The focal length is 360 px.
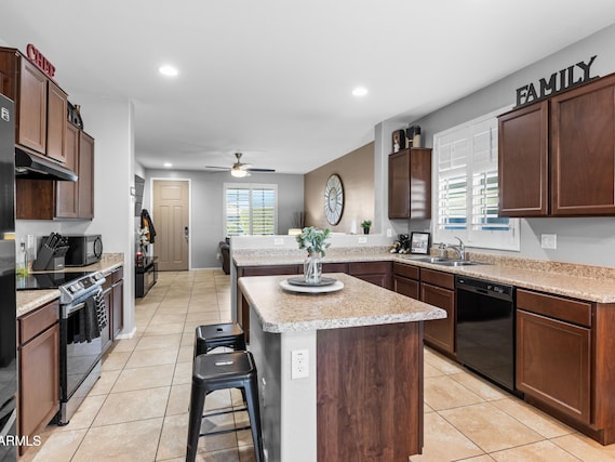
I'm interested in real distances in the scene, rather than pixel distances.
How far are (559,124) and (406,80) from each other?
1.44 metres

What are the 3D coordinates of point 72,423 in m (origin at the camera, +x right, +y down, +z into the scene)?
(-1.54, 1.26, 2.34)

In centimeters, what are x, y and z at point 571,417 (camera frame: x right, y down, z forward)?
(165, 116, 221)

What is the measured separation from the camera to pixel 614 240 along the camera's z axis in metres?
2.50

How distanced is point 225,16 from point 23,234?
2.51 meters

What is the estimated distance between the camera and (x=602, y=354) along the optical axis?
203cm

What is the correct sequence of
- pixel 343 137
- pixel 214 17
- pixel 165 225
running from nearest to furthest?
pixel 214 17, pixel 343 137, pixel 165 225

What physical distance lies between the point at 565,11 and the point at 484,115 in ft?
4.30

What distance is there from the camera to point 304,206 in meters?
10.1

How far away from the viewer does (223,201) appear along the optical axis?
946cm

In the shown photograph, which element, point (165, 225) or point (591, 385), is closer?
point (591, 385)

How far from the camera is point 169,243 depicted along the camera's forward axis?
30.1 feet

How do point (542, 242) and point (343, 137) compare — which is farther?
point (343, 137)

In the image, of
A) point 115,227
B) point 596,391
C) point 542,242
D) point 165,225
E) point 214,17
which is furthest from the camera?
point 165,225

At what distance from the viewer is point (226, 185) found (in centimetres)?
945

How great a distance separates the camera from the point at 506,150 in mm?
2967

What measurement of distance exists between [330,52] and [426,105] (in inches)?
69.3

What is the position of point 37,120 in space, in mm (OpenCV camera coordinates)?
(-1856, -757, 2450)

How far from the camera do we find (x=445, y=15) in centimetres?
238

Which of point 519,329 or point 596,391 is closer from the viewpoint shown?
point 596,391

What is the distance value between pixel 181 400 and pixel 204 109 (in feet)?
10.8

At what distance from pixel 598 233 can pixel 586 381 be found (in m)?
1.13

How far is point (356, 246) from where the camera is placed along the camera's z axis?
4817 millimetres
